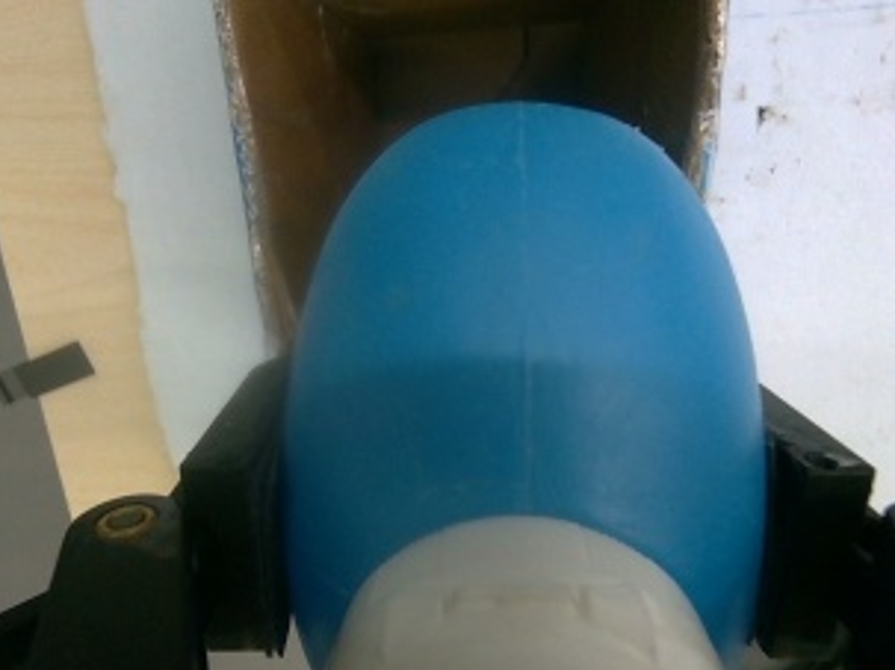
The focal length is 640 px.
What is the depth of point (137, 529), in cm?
6.7
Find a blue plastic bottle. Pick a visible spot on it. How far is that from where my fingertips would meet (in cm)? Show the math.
Where the fingertips would meet: at (480, 397), depth ~ 11.4 cm
Blue plastic bottle: at (524, 376), depth ~ 6.9 cm
Forward = object depth - fingertip depth = 6.9 - 11.4 = -4.5 cm
Right of the fingertips ~ 0.1 cm
Down from the fingertips ~ -0.5 cm
Distance = sqrt(forward**2 + right**2 + down**2) = sqrt((-4.5)**2 + 0.1**2 + (-0.5)**2) = 4.5 cm
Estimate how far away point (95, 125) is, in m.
0.317
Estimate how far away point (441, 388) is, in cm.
7.0
